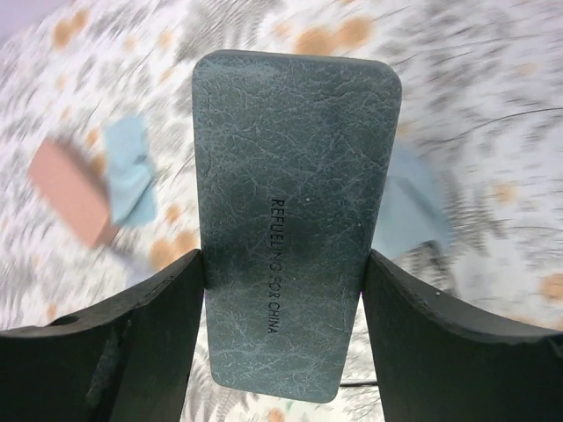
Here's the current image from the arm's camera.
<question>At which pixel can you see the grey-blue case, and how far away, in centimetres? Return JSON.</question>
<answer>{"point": [295, 158], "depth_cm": 11}</answer>
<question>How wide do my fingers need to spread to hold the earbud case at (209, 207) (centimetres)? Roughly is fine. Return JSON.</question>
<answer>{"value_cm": null}</answer>
